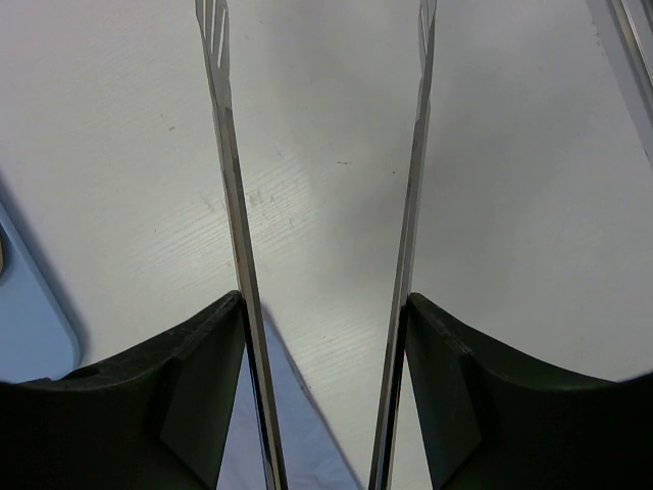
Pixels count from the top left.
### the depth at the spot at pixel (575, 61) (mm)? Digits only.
252

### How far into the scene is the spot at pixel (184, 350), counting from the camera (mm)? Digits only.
89

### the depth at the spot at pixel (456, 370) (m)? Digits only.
0.085

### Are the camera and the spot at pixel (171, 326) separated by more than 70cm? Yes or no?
No.

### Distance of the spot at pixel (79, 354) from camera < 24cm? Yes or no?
No.

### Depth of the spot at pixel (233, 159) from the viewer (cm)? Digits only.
27.8

